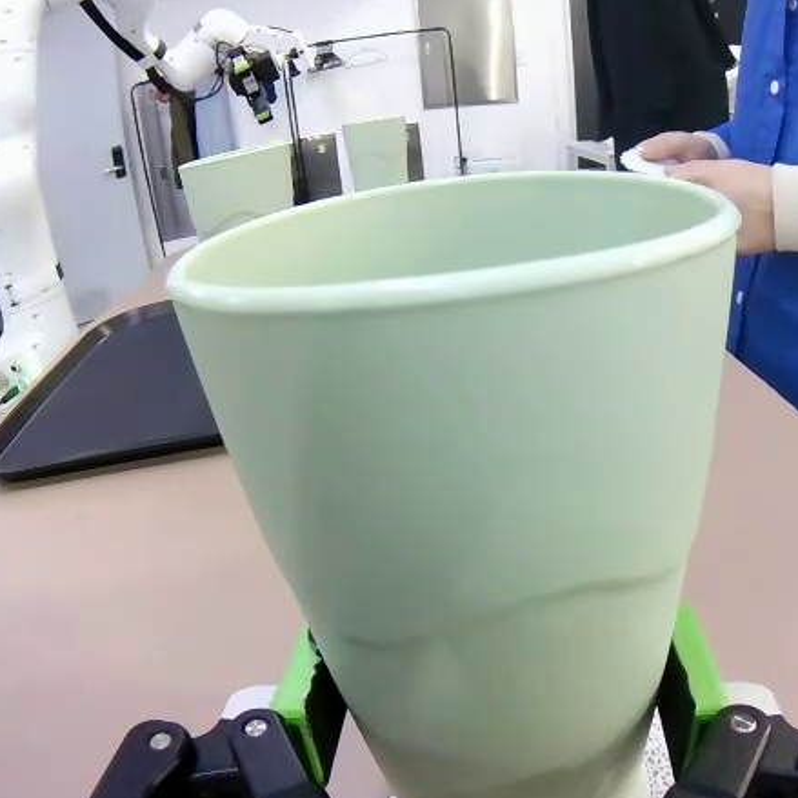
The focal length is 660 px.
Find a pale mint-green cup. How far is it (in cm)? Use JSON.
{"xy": [460, 373], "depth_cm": 6.0}
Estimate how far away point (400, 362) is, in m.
0.06
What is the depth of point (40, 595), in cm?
26.5
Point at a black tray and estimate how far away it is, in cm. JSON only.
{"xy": [120, 400], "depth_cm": 44.4}
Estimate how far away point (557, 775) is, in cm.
10.6
